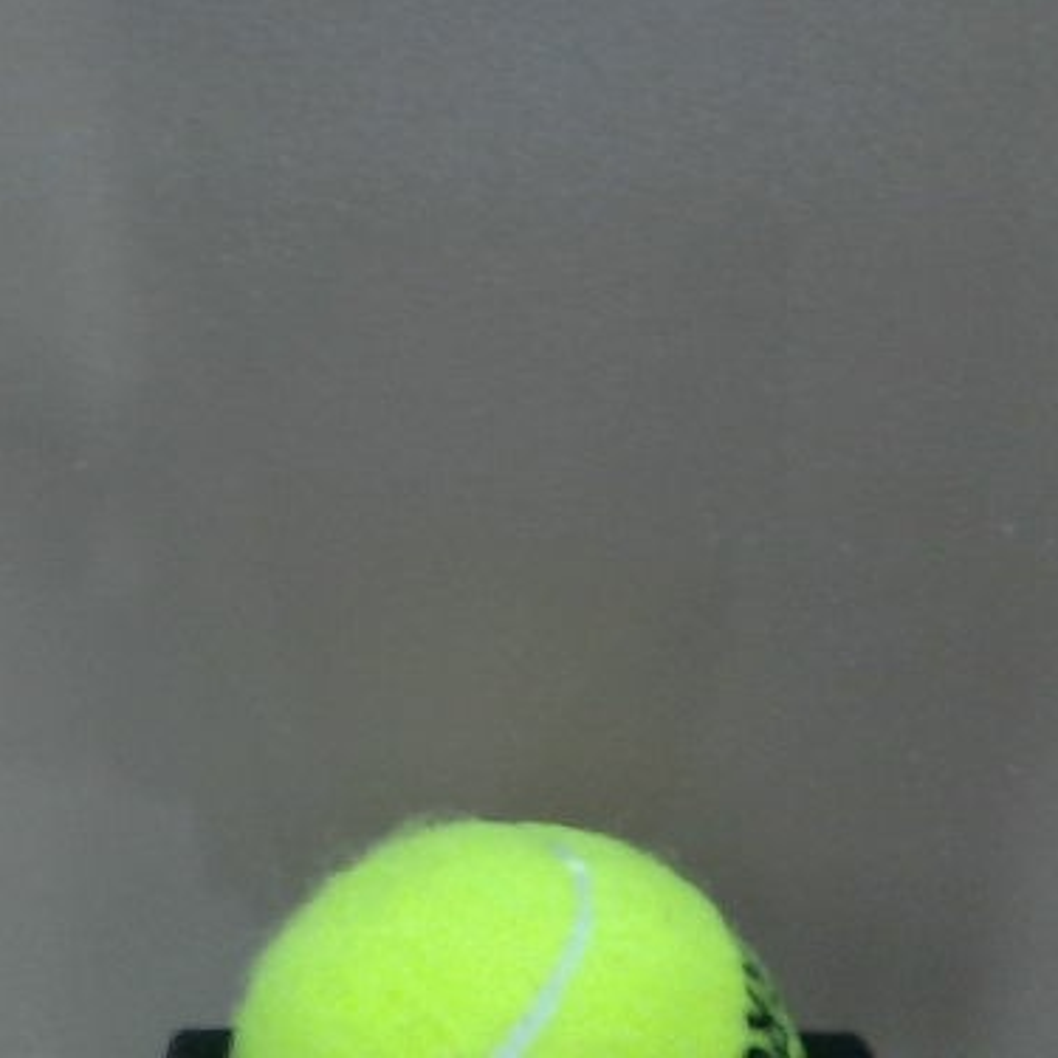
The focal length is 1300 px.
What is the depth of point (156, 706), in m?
0.189
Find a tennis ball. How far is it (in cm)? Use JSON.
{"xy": [475, 938], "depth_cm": 13.4}
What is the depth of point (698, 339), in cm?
17.7
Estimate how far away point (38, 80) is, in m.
0.182
